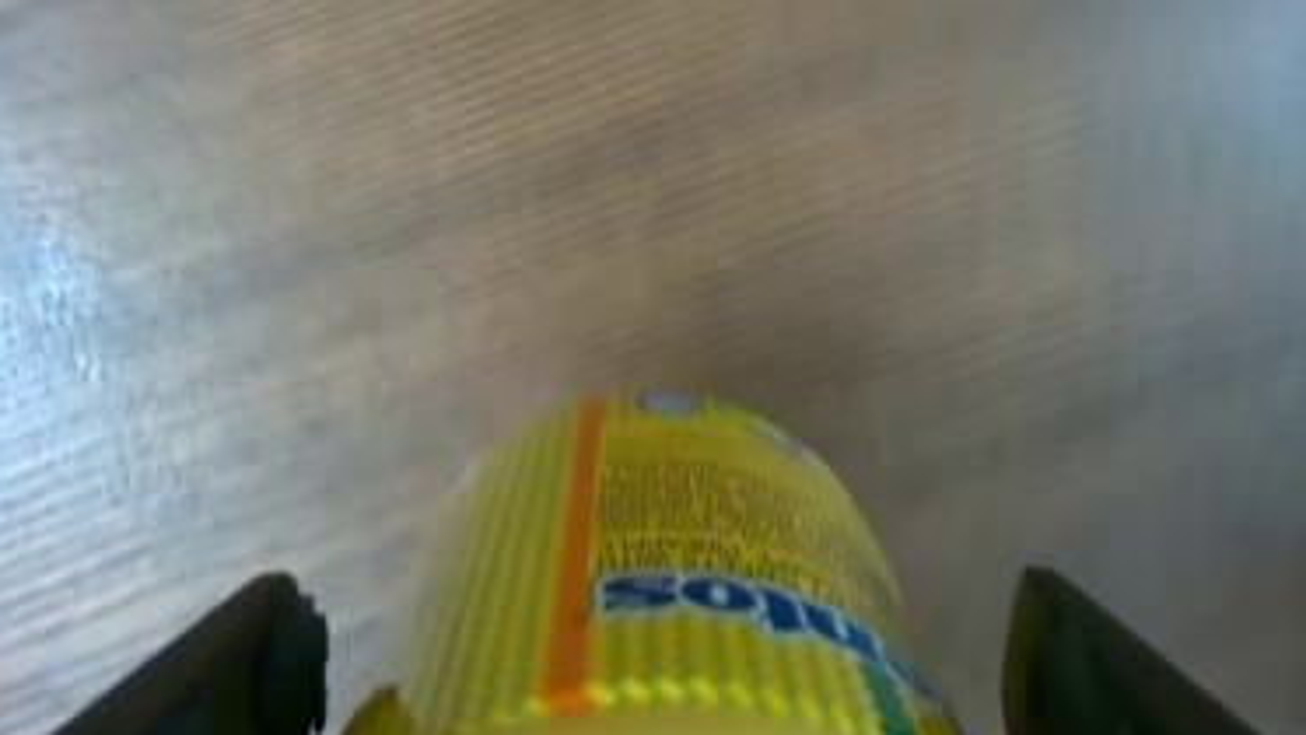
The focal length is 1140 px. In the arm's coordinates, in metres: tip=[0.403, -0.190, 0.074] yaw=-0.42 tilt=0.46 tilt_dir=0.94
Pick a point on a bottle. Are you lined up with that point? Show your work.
Bottle: pixel (663, 628)
Going straight down, the gripper lands at: (651, 632)
Gap right in the picture ~ -0.002 m
Gap up in the picture ~ 0.006 m
Picture right, in the arm's axes = (cos(yaw), sin(yaw)) = (cos(-0.42), sin(-0.42)) = (0.913, -0.408)
Picture up, in the arm's axes = (-sin(yaw), cos(yaw)) = (0.408, 0.913)
Move = gap right * picture right + gap up * picture up = -0.002 * (0.913, -0.408) + 0.006 * (0.408, 0.913) = (0.001, 0.006) m
Target = tip + move = (0.403, -0.190) + (0.001, 0.006) = (0.404, -0.184) m
Length of the move = sqrt(0.001**2 + 0.006**2) = 0.006 m
Lined up (within 0.02 m)? 0.006 < 0.02, so yes
